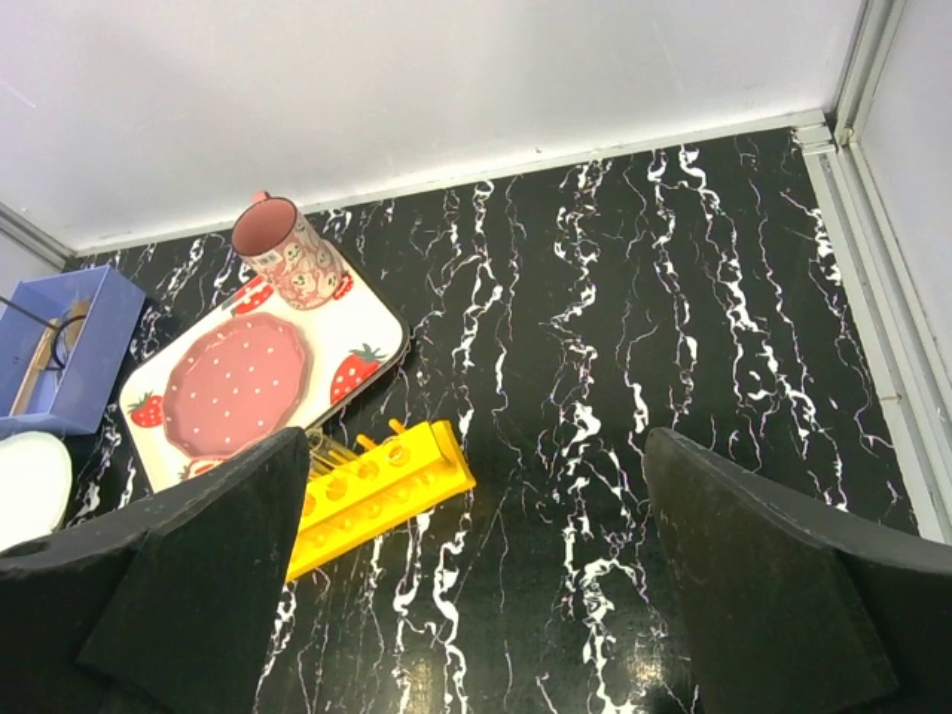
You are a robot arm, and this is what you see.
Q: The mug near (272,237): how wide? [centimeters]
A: 7.9 centimeters
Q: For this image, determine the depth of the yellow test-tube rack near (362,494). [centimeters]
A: 50.4 centimeters
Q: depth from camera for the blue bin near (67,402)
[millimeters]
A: 728 millimeters
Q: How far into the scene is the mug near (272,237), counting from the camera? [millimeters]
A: 662 millimeters
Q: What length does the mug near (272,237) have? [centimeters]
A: 14.3 centimeters
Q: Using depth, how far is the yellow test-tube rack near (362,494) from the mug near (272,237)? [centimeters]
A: 33.1 centimeters
